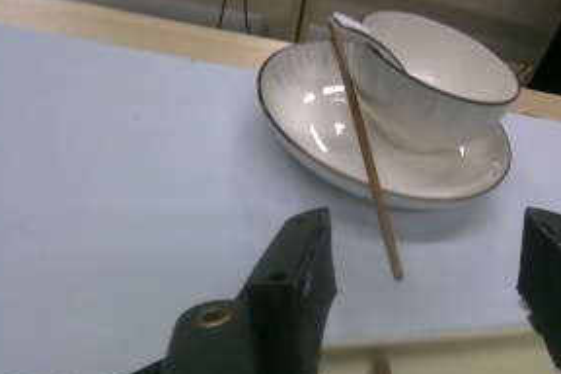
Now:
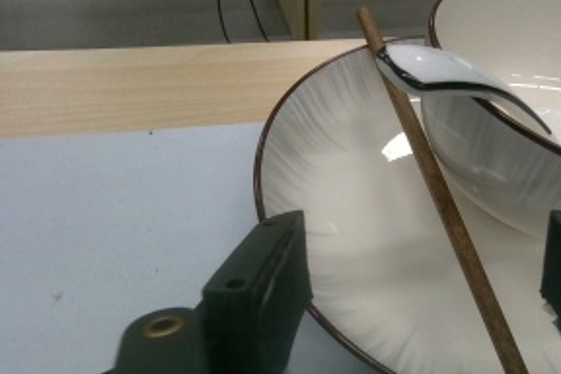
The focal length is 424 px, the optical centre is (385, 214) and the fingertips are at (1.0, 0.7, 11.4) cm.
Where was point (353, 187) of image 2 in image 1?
[309, 108]
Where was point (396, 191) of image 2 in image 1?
[335, 118]
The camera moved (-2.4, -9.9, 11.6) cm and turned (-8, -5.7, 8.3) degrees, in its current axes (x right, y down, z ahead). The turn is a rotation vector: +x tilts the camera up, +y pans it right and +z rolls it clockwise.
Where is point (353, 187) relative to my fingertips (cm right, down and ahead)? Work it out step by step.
In image 1: (309, 108)
Lens distortion: small
With the camera's turn undone = (309, 108) rotated by (8, 5.7, -8.3) degrees = (330, 54)
Parallax in y = 54 - 187 = -133 px
Pixels from centre = 54 - 214 = -160 px
Depth = (focal length * move down - pixels from centre * move ahead) / parallax = (424 * (-9.9) - (-160) * 11.6) / (-133) = (-4197.6 - (-1856)) / (-133) = -2341.6 / (-133) = 17.6 cm
Right of the camera = (x - centre x) * depth / focal length = (353 - 385) * 17.6 / 424 = -1.3 cm
Down from the camera = (y - centre y) * depth / focal length = (187 - 214) * 17.6 / 424 = -1.1 cm
From the fingertips = (right, down, depth) - fingertips = (-1.3, -1.1, 17.6) - (1.0, 0.7, 11.4) = (-2.3, -1.8, 6.2) cm
Between the fingers? no
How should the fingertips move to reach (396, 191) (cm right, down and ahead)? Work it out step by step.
In image 1: (335, 118)
Lens distortion: small
With the camera's turn undone = (335, 118) rotated by (8, 5.7, -8.3) degrees = (358, 60)
Parallax in y = 60 - 191 = -131 px
Pixels from centre = 60 - 214 = -154 px
Depth = (focal length * move down - pixels from centre * move ahead) / parallax = (424 * (-9.9) - (-154) * 11.6) / (-131) = (-4197.6 - (-1786.4)) / (-131) = -2411.2 / (-131) = 18.4 cm
Right of the camera = (x - centre x) * depth / focal length = (396 - 385) * 18.4 / 424 = 0.5 cm
Down from the camera = (y - centre y) * depth / focal length = (191 - 214) * 18.4 / 424 = -1.0 cm
From the fingertips = (right, down, depth) - fingertips = (0.5, -1.0, 18.4) - (1.0, 0.7, 11.4) = (-0.5, -1.7, 7.0) cm
Between the fingers? no
